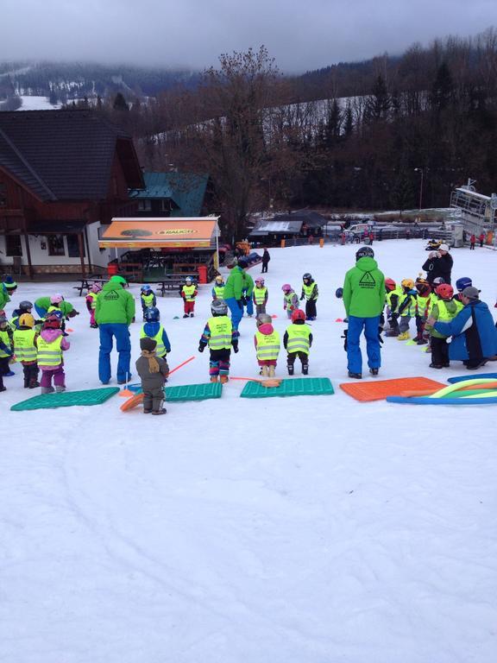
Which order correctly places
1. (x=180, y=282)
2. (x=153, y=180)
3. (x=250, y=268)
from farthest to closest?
1. (x=153, y=180)
2. (x=250, y=268)
3. (x=180, y=282)

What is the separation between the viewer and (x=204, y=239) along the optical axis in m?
22.9

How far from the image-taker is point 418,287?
34.7ft

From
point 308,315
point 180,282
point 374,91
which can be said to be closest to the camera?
point 308,315

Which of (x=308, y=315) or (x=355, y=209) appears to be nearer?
(x=308, y=315)

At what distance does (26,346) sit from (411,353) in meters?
6.62

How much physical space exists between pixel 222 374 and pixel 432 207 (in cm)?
6030

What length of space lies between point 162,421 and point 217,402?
862 mm

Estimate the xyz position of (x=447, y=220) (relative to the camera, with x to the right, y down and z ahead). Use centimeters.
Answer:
(1742, -971, 4759)

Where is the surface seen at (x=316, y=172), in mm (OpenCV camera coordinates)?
(8382, -19699, 67250)

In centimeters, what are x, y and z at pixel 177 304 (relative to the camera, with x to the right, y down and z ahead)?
(-237, -90, 1808)

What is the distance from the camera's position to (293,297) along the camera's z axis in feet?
42.0

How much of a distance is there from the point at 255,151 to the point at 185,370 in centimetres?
2533

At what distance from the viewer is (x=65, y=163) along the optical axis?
25.8 m

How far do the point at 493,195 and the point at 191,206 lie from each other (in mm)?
19873

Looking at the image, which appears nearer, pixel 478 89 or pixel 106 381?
pixel 106 381

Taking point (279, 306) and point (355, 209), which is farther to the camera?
point (355, 209)

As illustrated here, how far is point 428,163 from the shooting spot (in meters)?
64.6

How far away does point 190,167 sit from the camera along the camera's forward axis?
35.3m

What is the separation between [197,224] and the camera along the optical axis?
2448 centimetres

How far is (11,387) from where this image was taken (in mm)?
9484

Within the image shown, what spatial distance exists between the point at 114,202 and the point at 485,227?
74.0ft

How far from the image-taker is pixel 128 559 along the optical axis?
3.88 metres
